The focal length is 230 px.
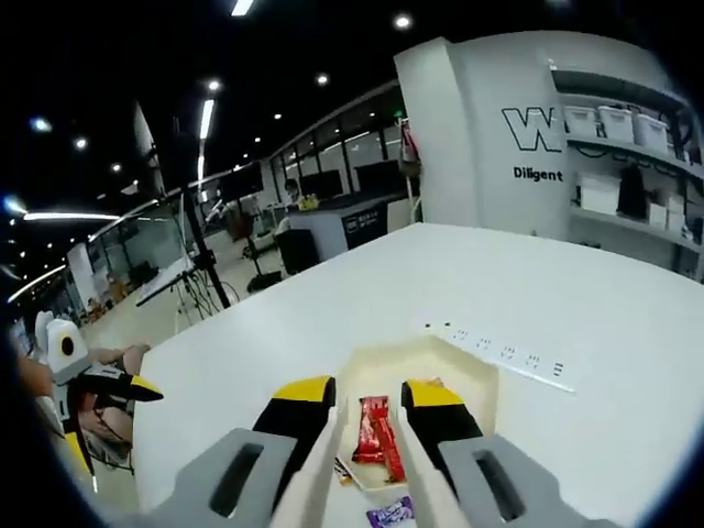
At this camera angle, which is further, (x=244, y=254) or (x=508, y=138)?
(x=244, y=254)

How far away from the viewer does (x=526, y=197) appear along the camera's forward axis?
185.8 cm

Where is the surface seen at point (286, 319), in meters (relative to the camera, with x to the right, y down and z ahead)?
(-0.176, 0.099, 0.489)

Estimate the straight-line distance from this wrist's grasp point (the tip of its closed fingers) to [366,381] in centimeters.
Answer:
18.7

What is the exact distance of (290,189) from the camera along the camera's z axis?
10.254ft

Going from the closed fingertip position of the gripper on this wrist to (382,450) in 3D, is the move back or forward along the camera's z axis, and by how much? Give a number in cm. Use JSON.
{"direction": "forward", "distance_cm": 5.6}

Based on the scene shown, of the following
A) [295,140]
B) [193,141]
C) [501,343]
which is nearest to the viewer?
[501,343]

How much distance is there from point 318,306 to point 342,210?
176.5 cm

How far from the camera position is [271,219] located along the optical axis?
4.59 metres

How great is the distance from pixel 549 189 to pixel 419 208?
152.0cm

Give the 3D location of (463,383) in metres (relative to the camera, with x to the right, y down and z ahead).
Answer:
(0.124, 0.137, 0.253)

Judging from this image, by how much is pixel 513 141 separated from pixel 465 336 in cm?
238.7

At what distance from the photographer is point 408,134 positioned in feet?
7.18

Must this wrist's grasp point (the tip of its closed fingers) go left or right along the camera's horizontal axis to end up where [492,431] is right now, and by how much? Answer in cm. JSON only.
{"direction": "right", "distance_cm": 11.1}

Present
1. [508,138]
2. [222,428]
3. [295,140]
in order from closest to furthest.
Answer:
[222,428] → [508,138] → [295,140]

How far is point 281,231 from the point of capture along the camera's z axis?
2869 millimetres

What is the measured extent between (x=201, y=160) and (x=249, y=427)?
5673 millimetres

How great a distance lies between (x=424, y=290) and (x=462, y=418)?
17.18 inches

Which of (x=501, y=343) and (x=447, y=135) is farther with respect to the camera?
(x=447, y=135)

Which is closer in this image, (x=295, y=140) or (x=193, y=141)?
(x=193, y=141)

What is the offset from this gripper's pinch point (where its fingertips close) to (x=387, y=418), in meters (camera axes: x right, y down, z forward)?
(0.012, 0.095, 0.082)

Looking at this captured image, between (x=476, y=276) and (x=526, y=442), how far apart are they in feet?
1.33

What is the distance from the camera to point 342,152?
12.972 ft

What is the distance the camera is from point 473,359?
25.6 centimetres

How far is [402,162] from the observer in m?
2.33

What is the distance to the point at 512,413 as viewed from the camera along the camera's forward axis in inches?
7.74

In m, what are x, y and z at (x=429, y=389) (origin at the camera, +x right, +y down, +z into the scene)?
(0.030, 0.053, 0.096)
